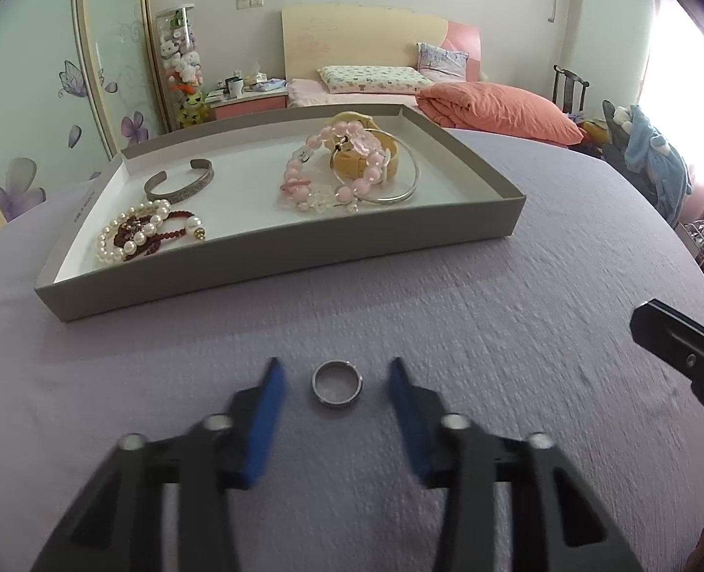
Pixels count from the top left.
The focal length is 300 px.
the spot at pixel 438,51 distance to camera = 154.7 centimeters.
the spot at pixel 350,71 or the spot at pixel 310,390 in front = The spot at pixel 310,390.
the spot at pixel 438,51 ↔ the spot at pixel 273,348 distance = 229.1 centimeters.
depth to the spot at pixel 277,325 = 14.1 centimeters.
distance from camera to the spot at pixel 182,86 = 133.1 centimeters.
